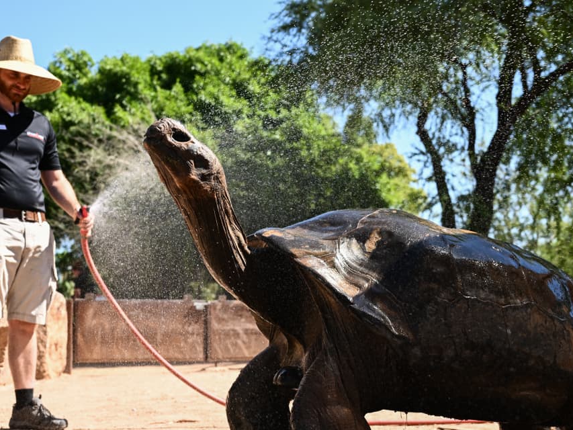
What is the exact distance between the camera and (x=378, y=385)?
273cm

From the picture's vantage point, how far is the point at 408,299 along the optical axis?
2.76 metres

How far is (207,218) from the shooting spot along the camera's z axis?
9.23ft

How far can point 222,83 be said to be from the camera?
19.5 meters

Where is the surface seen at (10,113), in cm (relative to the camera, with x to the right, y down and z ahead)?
(-152, -56, 440)

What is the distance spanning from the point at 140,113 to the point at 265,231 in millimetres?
18865

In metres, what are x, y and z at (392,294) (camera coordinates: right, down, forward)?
(0.38, 0.28, 2.75)

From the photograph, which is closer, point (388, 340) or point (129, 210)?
point (388, 340)

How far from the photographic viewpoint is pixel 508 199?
1135 centimetres

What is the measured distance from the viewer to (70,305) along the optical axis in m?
9.85

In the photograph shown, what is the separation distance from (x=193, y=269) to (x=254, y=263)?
11917mm

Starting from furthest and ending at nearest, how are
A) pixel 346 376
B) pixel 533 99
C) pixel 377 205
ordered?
pixel 377 205 → pixel 533 99 → pixel 346 376

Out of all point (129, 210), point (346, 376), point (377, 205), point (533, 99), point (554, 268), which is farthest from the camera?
point (129, 210)

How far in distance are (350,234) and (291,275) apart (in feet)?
0.90

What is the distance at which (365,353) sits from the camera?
2699mm

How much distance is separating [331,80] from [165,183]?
29.2 feet

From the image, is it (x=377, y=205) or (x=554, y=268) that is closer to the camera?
(x=554, y=268)

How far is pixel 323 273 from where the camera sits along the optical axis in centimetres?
269

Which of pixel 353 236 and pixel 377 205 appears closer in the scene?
pixel 353 236

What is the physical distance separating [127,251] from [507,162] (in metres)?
7.56

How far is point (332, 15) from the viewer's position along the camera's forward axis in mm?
11598

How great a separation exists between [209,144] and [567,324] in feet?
35.9

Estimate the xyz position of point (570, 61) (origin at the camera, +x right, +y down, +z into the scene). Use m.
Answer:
(3.83, -2.07, 10.39)
